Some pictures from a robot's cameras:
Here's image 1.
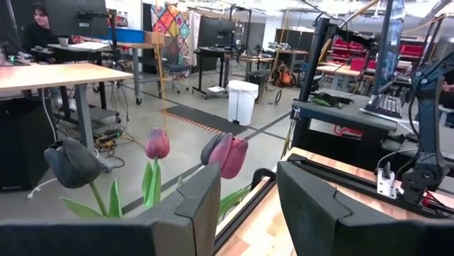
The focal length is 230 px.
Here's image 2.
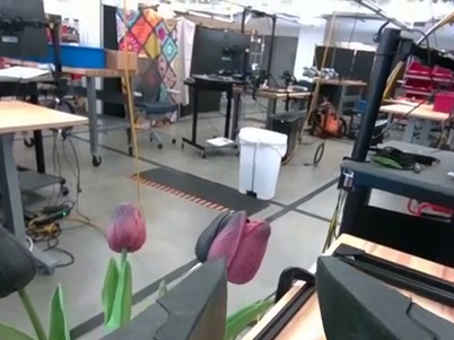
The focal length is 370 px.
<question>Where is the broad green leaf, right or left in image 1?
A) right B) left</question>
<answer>B) left</answer>
